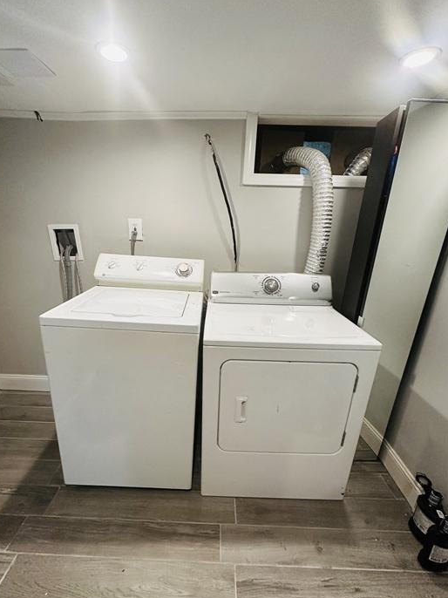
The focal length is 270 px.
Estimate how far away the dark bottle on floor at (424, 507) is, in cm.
114.6
